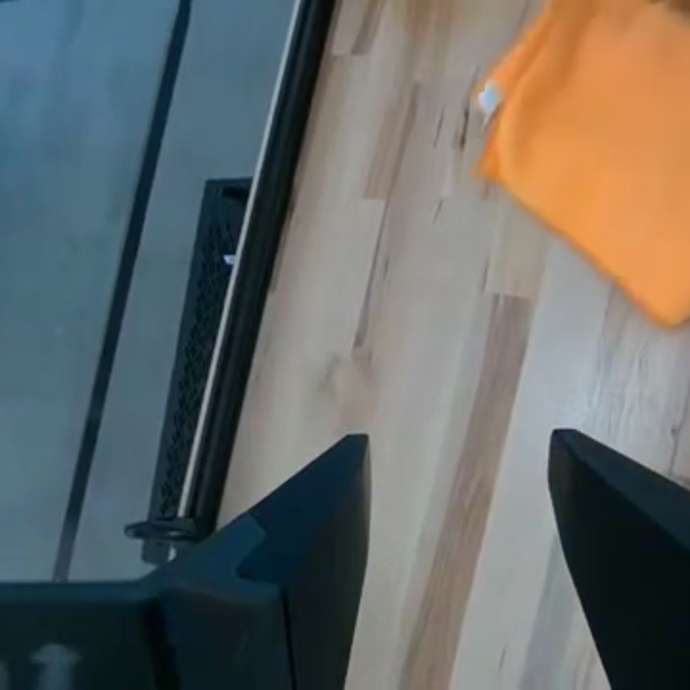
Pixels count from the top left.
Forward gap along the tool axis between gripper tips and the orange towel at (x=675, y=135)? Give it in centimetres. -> 27.7
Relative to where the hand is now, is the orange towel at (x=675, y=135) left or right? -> right
